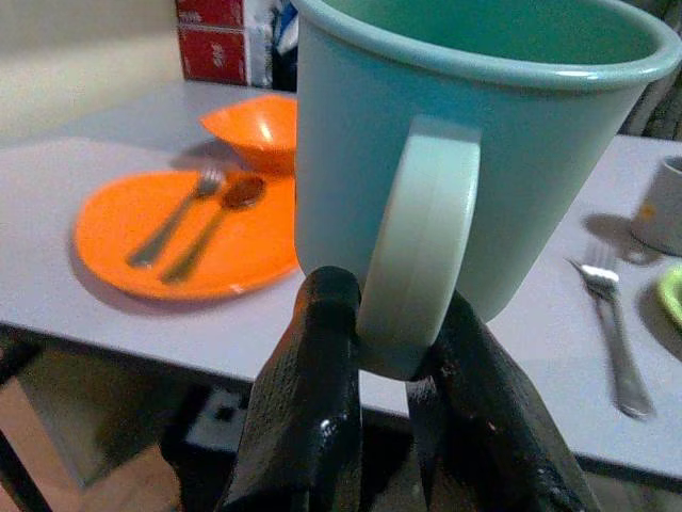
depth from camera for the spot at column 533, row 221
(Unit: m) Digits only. 0.099
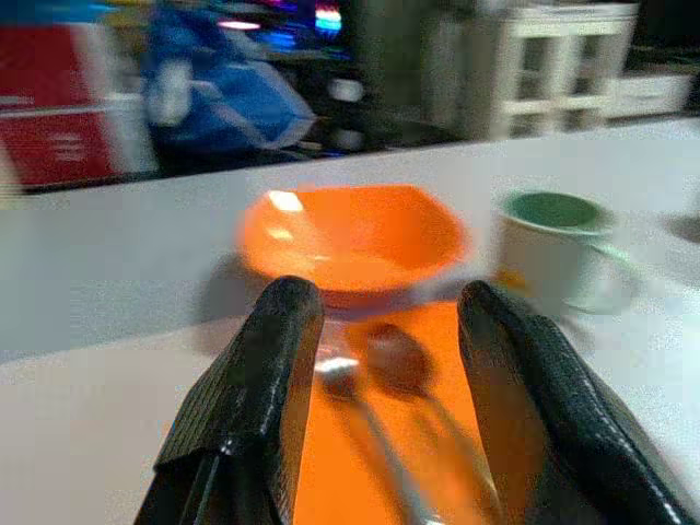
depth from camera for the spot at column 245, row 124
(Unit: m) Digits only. 0.759
